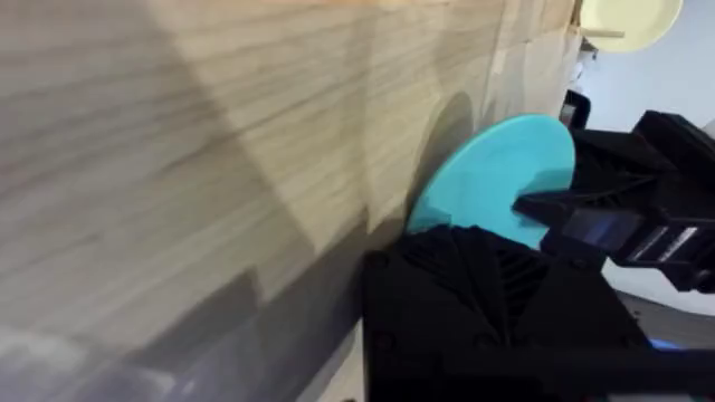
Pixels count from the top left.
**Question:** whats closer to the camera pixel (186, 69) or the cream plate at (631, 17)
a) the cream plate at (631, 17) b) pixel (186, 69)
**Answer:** b)

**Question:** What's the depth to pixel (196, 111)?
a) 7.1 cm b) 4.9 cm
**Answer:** a)

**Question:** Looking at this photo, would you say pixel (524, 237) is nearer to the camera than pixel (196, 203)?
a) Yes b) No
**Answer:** b)

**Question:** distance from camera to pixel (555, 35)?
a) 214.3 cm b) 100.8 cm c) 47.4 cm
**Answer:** c)

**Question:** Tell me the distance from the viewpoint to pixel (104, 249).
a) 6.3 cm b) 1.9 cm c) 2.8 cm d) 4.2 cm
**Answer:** a)

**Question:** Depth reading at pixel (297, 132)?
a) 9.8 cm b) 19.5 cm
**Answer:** a)

